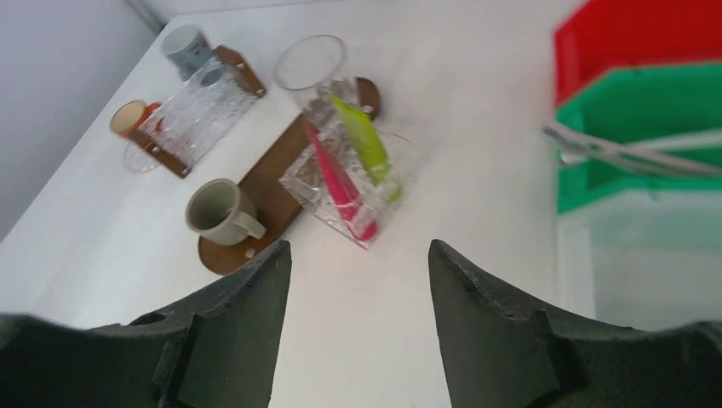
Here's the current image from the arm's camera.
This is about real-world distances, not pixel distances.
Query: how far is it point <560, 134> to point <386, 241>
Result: Straight line: 19.4 cm.
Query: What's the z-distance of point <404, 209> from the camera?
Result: About 40.4 cm.
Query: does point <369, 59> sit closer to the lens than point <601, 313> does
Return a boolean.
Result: False
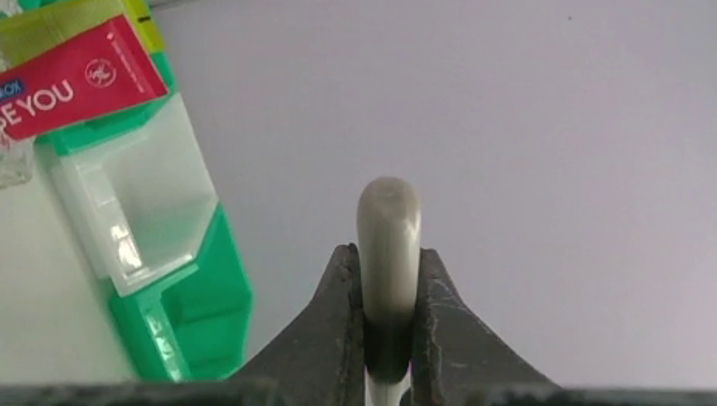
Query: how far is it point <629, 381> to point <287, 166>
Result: Straight line: 50.3 cm.
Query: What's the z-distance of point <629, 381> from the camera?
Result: About 78.4 cm.
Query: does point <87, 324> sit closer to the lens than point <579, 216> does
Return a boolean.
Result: True
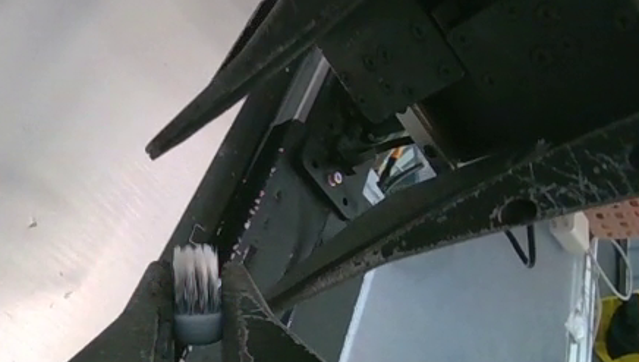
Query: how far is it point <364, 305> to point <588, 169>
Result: Straight line: 32.1 cm.
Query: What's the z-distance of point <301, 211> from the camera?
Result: About 43.9 cm.
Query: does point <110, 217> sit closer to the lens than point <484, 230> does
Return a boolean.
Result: False
